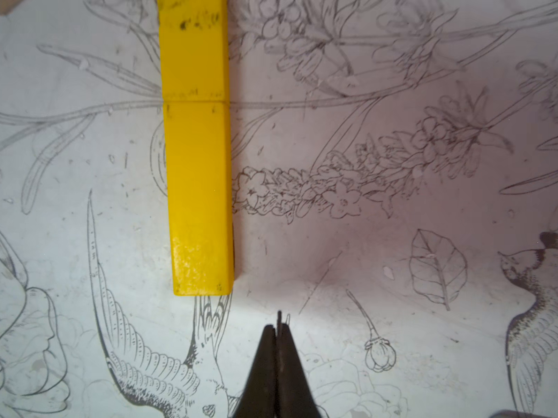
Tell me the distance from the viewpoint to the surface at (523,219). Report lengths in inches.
5.4 inches
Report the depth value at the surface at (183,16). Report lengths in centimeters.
10.7 centimeters
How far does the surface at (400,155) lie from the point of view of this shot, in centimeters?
13.1 centimeters
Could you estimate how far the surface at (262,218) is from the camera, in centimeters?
13.4 centimeters
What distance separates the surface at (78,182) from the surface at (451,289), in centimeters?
22.2 centimeters
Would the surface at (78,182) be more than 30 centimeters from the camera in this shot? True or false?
False
